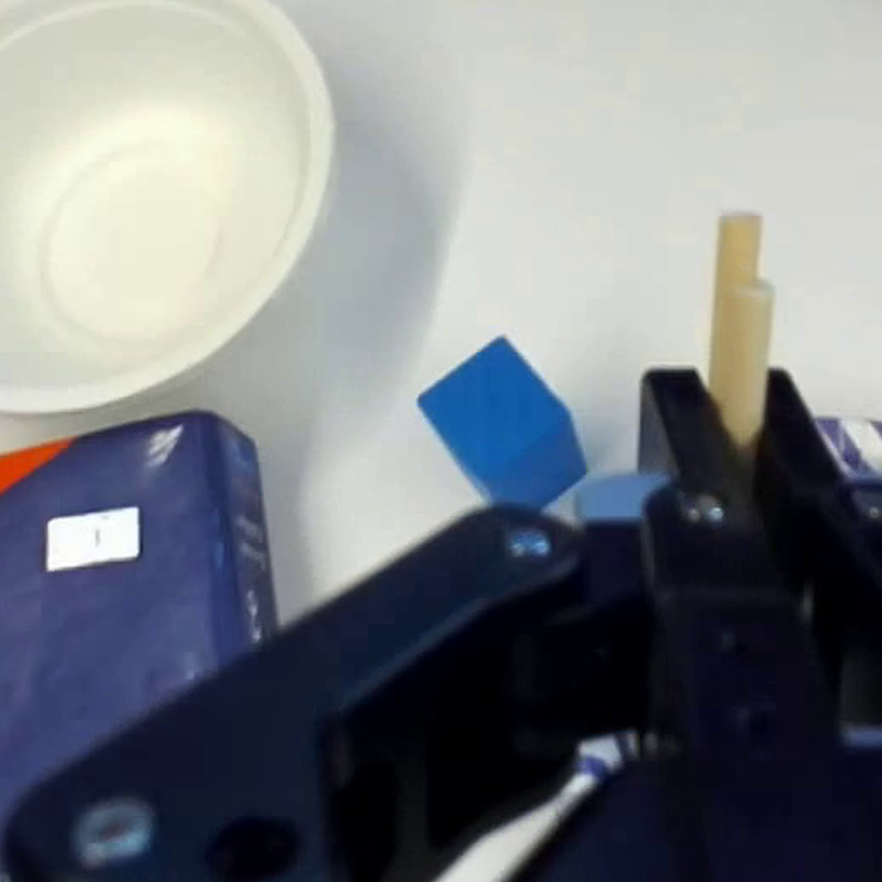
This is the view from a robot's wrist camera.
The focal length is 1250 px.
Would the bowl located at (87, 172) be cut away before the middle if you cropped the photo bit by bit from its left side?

Yes.

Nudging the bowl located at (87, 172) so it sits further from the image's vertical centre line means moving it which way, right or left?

Left.

